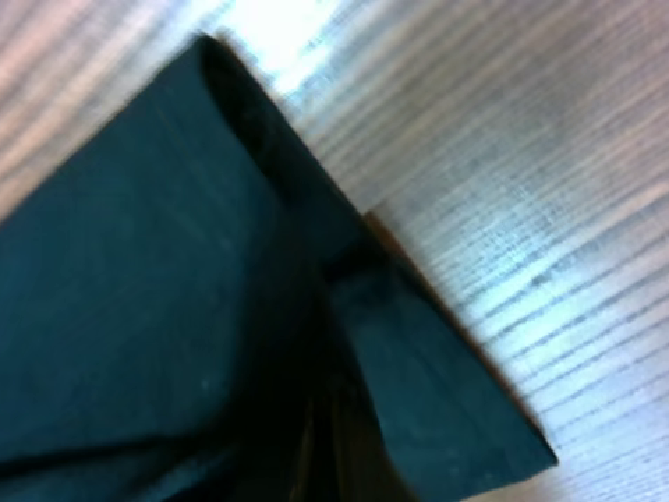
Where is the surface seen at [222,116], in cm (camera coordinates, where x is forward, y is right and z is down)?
(13.5, -3.4, -4.1)

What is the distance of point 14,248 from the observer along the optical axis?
0.528ft

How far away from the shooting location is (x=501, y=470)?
0.637ft

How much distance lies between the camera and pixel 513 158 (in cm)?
14.0

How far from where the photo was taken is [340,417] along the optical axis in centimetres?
7.7

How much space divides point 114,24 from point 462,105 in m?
0.105

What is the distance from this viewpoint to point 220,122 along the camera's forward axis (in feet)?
0.445

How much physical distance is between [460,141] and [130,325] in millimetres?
134

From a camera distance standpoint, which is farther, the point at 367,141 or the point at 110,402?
the point at 110,402

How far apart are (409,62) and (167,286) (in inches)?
4.31

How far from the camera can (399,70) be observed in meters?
0.131

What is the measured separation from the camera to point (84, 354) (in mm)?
175

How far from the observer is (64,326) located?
6.72 inches

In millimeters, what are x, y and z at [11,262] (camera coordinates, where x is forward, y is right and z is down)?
(163, -120, 4)

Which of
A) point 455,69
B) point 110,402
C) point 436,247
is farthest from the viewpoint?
point 110,402

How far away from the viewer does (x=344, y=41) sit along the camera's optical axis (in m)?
0.129

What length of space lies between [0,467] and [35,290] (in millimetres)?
103

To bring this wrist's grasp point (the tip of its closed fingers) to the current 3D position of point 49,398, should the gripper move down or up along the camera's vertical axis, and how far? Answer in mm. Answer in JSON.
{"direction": "down", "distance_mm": 27}

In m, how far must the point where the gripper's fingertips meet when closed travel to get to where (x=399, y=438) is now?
0.104

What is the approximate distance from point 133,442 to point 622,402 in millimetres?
201

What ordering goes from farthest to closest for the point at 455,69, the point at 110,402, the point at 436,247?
the point at 110,402, the point at 436,247, the point at 455,69

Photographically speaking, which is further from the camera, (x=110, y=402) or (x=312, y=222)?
(x=110, y=402)

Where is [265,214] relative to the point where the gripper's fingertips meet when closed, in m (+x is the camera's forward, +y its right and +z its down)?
(0.050, -0.019, -0.046)

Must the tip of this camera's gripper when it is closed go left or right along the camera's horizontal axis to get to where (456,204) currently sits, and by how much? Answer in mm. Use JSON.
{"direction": "right", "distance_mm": 43}

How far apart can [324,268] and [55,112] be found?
10.1cm

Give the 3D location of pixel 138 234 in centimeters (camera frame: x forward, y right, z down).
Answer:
(15.3, -6.7, -0.6)

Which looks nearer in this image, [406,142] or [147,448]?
[406,142]
